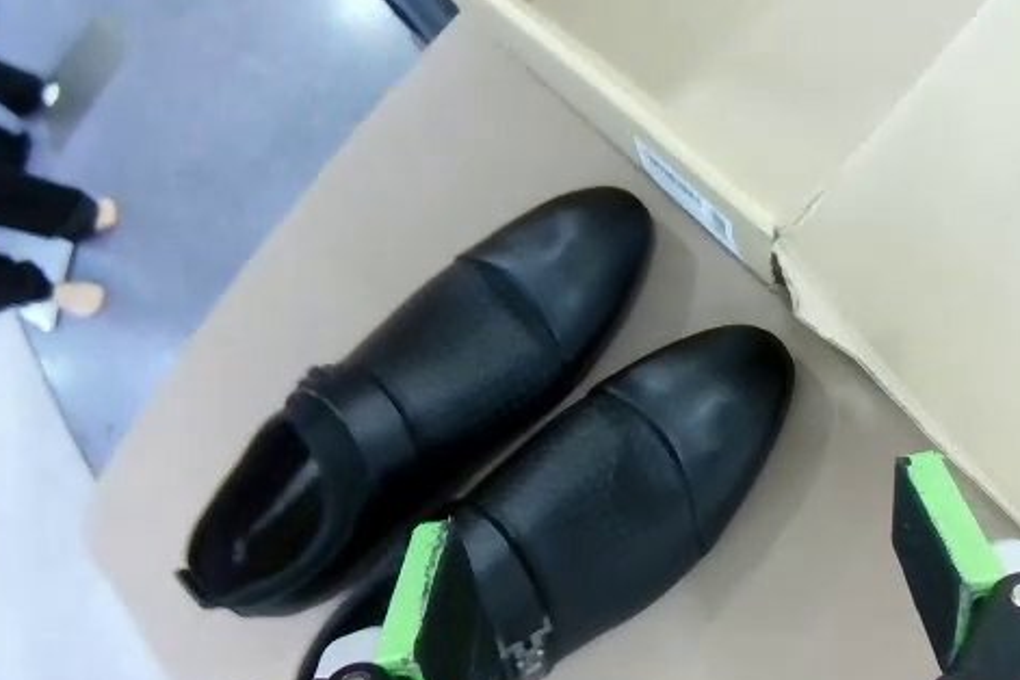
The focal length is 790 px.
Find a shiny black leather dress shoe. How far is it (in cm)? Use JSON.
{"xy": [371, 445], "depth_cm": 30.7}
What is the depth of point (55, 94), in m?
1.944
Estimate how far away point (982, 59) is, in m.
0.231
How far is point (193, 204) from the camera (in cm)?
166.7
